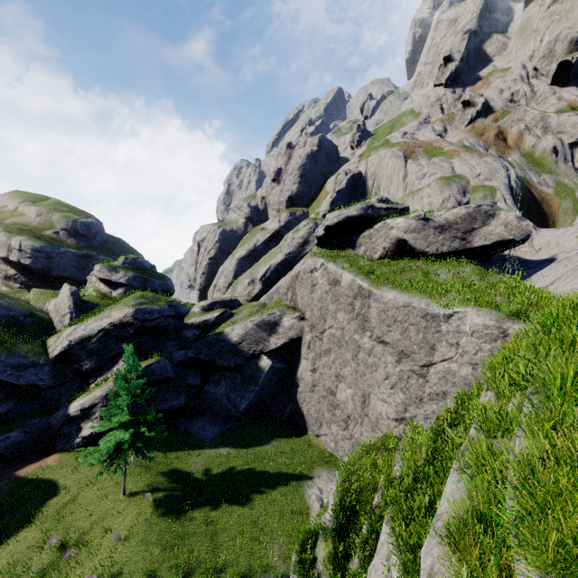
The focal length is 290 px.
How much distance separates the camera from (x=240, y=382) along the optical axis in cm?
3102

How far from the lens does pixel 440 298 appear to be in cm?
1770

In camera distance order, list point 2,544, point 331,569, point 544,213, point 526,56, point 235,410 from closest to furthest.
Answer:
point 331,569, point 2,544, point 235,410, point 544,213, point 526,56

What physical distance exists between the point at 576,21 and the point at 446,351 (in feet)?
284

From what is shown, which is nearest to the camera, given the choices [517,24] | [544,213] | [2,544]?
[2,544]

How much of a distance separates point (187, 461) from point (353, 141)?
79.4m

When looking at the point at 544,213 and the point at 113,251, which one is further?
the point at 113,251

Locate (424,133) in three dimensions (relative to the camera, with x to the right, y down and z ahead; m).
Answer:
(27.20, -31.18, 57.84)

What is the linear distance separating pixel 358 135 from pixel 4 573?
88921 mm

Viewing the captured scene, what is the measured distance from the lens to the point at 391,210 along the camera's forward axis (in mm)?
29656

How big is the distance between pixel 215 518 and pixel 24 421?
19.9 m

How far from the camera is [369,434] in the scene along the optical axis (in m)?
22.3

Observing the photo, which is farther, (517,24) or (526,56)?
(517,24)

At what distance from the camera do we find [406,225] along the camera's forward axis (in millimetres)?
26219

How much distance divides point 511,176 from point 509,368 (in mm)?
43622

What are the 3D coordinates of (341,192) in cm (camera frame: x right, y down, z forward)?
(932, -1696, 5097)

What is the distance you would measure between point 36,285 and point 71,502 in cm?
4026

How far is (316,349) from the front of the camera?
2861cm

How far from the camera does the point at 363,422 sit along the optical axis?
22.8 m

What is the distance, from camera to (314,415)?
28.9 meters

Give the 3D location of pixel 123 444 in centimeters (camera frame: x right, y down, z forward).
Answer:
(-1055, 991, 1839)

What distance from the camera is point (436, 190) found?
3862cm

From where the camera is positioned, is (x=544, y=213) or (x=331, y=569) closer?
(x=331, y=569)
